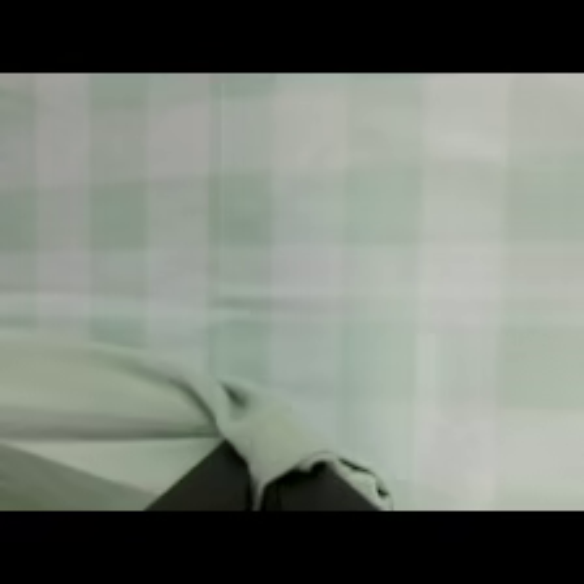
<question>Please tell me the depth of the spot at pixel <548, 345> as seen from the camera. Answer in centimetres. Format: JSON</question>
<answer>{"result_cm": 29.0}</answer>
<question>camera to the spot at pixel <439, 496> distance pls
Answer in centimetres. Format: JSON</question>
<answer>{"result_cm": 31.0}</answer>
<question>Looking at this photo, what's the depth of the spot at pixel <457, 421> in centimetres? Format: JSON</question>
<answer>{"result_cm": 30.6}</answer>
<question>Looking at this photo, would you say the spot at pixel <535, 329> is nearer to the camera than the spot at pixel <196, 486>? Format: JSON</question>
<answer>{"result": false}</answer>
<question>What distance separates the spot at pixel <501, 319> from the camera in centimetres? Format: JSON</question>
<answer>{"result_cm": 29.7}</answer>
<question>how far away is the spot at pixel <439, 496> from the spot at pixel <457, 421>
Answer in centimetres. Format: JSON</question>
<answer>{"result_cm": 4.1}</answer>
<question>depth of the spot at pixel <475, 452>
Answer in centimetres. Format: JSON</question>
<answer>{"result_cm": 30.4}</answer>
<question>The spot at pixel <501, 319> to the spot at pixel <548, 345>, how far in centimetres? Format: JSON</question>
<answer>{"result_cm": 2.4}</answer>
